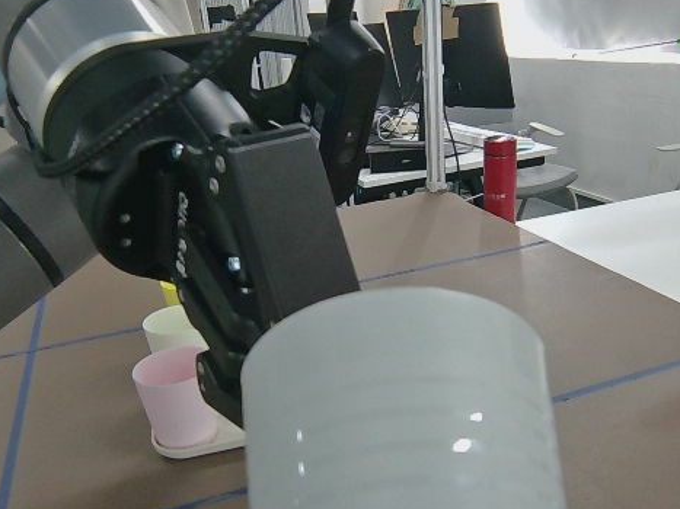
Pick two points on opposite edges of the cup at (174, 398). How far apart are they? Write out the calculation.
Physical span ~ 9.8 cm
Endpoints: (162, 350), (188, 447)
Span in the image = sqrt((188 - 162)**2 + (447 - 350)**2) = 100 px
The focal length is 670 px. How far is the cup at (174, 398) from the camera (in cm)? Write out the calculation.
Depth = focal length * physical span / span in the image = 670 * 9.8 / 100 = 65.7 cm
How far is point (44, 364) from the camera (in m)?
0.855
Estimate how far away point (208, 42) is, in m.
0.286
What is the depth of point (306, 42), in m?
0.305
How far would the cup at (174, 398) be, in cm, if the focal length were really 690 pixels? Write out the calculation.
Depth = focal length * physical span / span in the image = 690 * 9.8 / 100 = 67.6 cm
